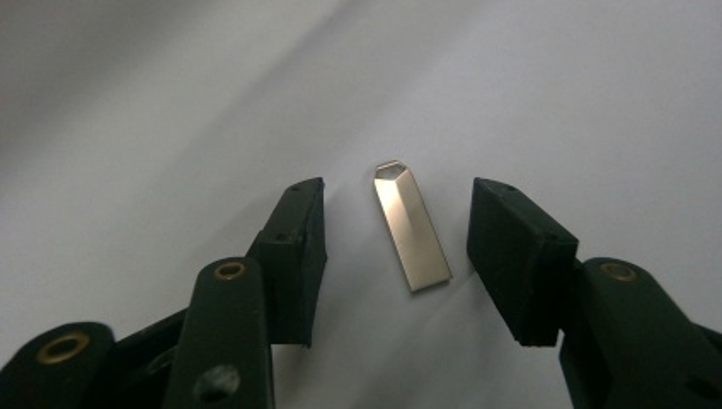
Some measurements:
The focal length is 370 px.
The camera sees the small silver metal USB stick located at (411,225) at a depth of 4.3 inches.
Of point (564,179) and point (496,222), the more remote from the camera is point (564,179).
From where the picture was taken, point (111,155) is about 4.7 inches away.
Point (438,345) is at a depth of 4.0 inches.
The z-distance from the camera to point (365,17) is 5.3 inches.
The camera is separated from point (142,275) by 4.2 inches.
Relative to the camera, point (409,236) sits at a depth of 4.3 inches.
Straight-line distance, point (438,345) to the small silver metal USB stick located at (411,225): 1.3 inches.
